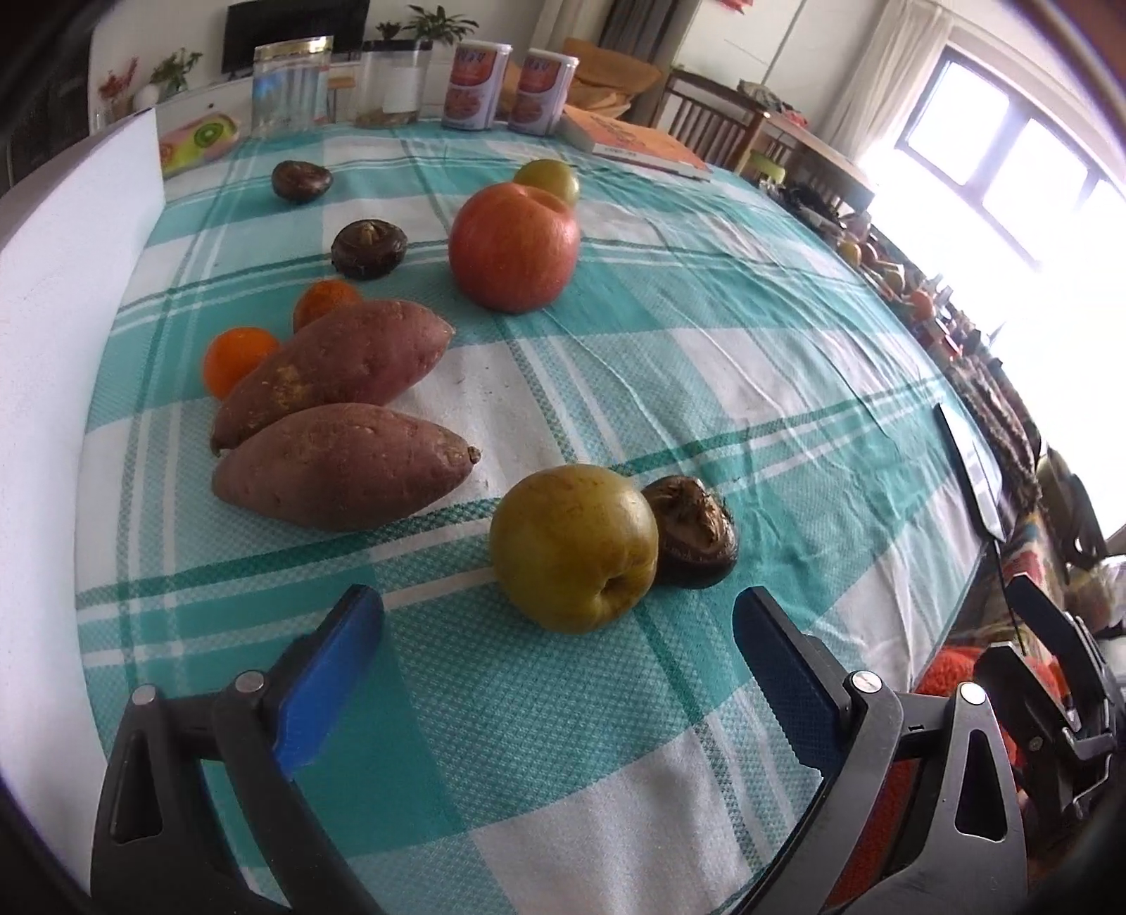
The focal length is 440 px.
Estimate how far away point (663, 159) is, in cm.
45.1
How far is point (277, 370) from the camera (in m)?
0.12
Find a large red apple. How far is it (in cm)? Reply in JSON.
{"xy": [514, 236], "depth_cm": 17.1}
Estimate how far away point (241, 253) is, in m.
0.19
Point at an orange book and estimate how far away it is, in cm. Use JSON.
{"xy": [588, 131], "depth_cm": 41.8}
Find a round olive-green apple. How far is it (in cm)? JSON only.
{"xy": [572, 535], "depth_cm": 10.4}
